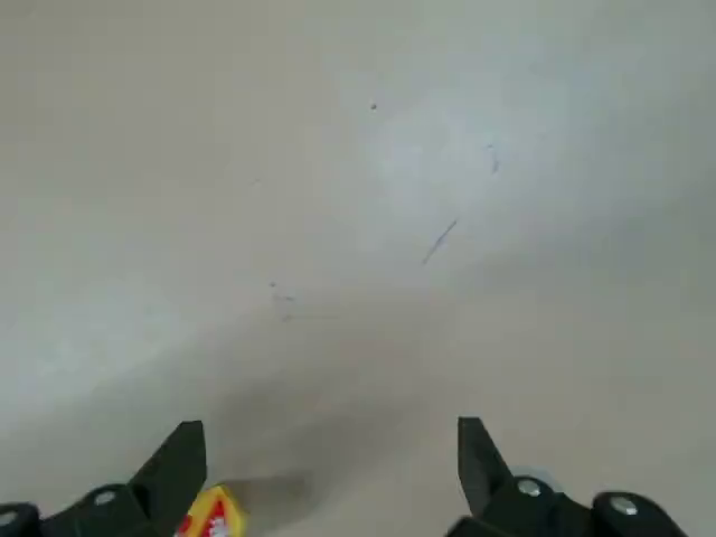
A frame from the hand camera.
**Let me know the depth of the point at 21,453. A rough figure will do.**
Approximately 0.35 m

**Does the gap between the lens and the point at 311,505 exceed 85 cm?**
No

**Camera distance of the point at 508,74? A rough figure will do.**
Approximately 0.31 m

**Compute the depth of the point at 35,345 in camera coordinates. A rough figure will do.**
Approximately 0.34 m

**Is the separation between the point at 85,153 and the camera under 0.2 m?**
No

